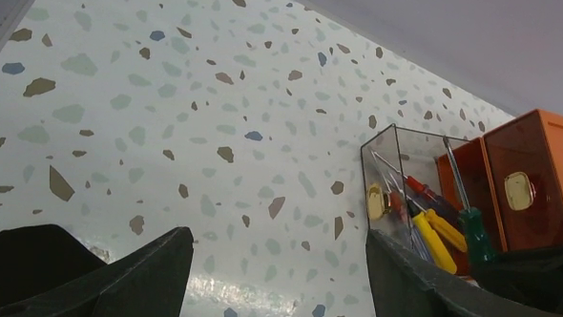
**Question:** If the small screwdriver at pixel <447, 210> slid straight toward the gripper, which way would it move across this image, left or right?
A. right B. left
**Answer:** B

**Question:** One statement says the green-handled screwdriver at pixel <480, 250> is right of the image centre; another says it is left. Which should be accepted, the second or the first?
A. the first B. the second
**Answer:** A

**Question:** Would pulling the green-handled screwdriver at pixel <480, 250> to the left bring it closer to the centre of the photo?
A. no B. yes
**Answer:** B

